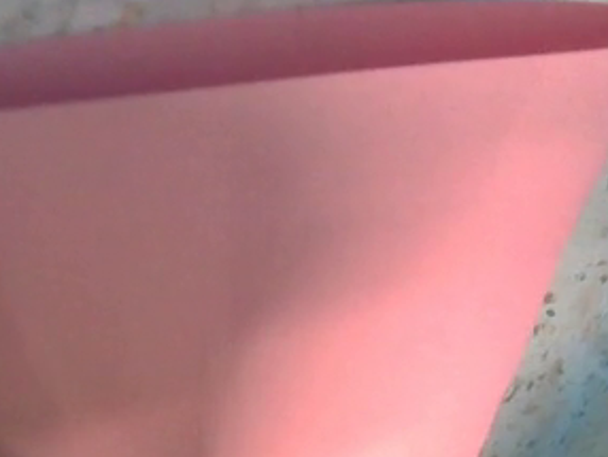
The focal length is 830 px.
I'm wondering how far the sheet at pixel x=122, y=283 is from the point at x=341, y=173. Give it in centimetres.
2.4
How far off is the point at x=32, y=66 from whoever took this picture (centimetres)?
5.8
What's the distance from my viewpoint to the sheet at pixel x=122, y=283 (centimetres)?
7.0
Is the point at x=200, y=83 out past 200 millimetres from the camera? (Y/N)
N
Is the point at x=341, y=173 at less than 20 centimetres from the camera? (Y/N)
Y
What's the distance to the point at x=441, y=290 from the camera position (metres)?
0.104
